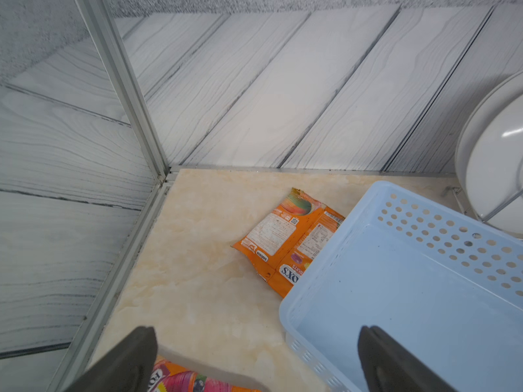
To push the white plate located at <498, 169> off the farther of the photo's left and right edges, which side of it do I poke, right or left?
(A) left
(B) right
(B) right
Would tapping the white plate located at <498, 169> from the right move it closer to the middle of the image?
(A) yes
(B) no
(A) yes
